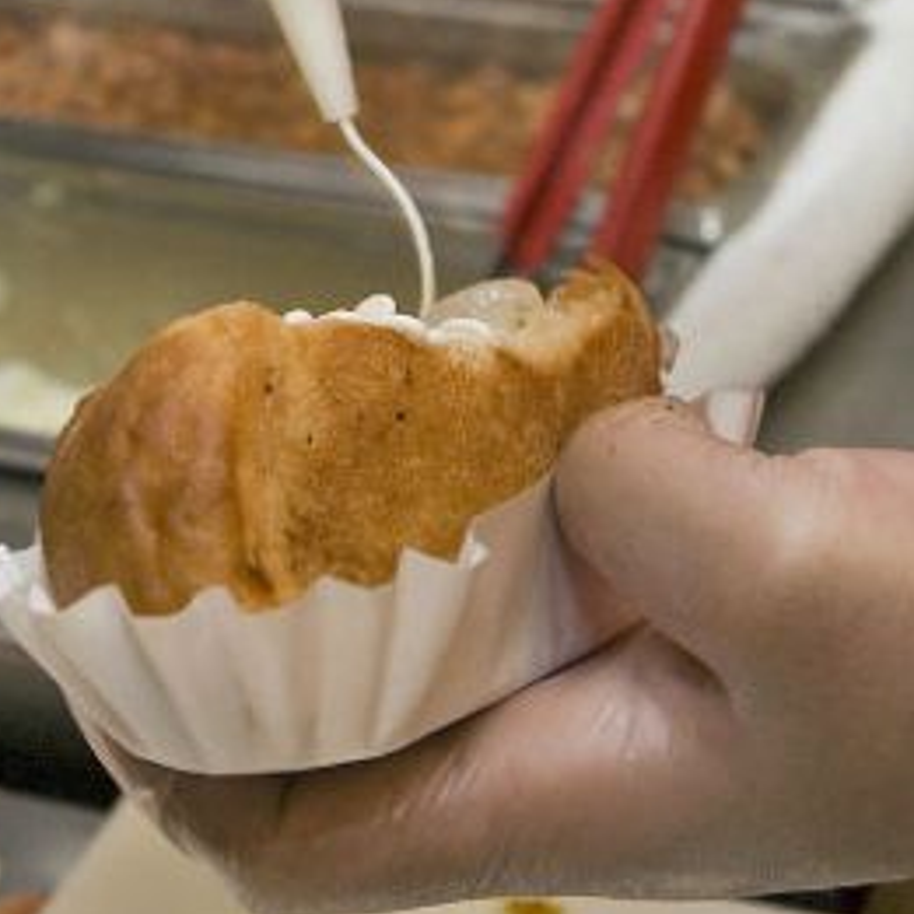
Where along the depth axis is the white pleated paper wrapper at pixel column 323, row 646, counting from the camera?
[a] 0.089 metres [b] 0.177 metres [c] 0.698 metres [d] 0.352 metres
[c] 0.698 metres
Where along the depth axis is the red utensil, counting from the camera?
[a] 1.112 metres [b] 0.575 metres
[a] 1.112 metres
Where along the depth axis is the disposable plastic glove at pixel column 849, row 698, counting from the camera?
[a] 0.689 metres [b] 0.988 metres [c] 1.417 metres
[a] 0.689 metres
